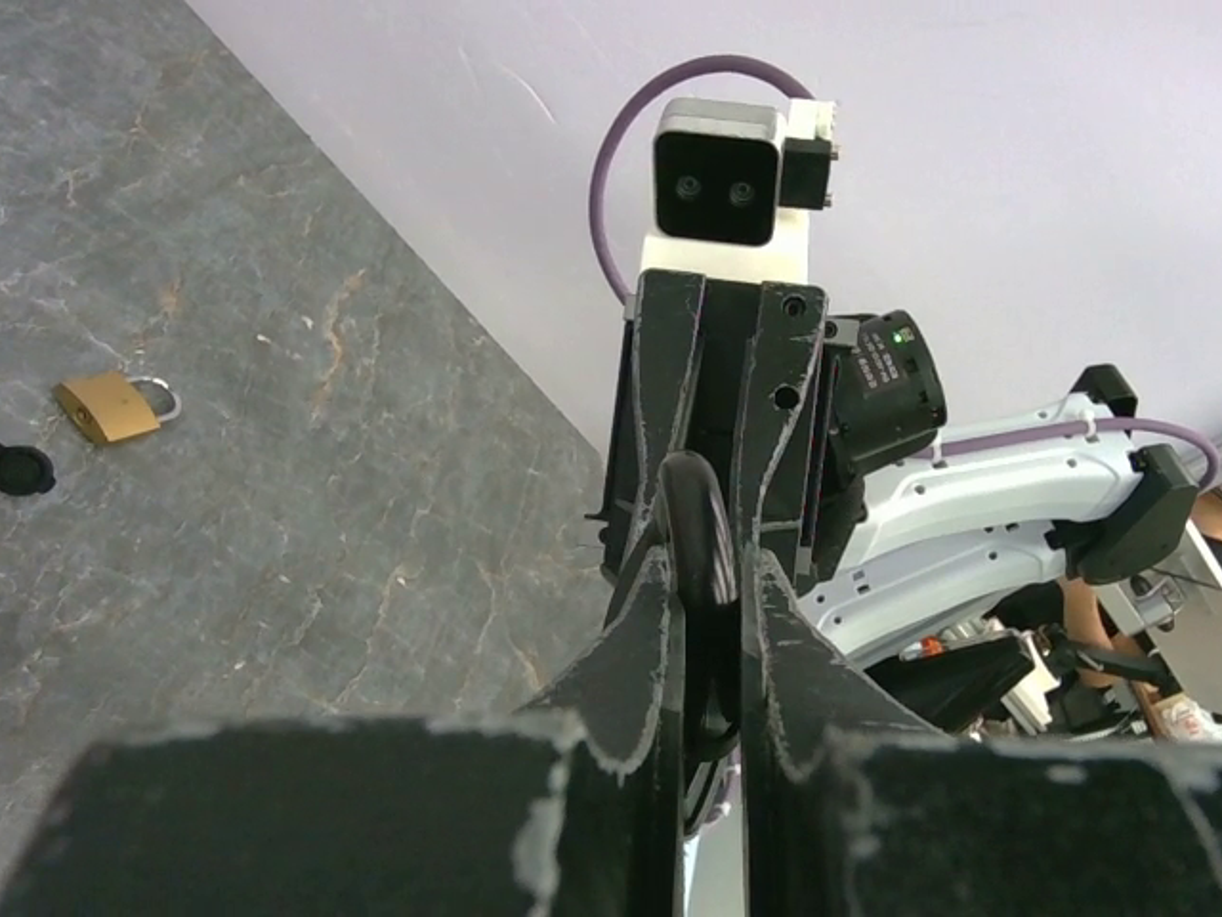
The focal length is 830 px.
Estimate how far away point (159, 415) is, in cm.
44.3
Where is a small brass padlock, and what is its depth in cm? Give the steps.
Pixel: (105, 405)
Edges: (69, 416), (173, 394)
Size in the image = √((173 - 69)² + (416 - 394)²) = 106 px
Actual size ≈ 5.6 cm
Depth = focal length × actual size / size in the image = 830 × 5.6 / 106 = 43.8 cm
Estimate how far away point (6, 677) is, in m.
0.333
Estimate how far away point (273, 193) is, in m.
0.629
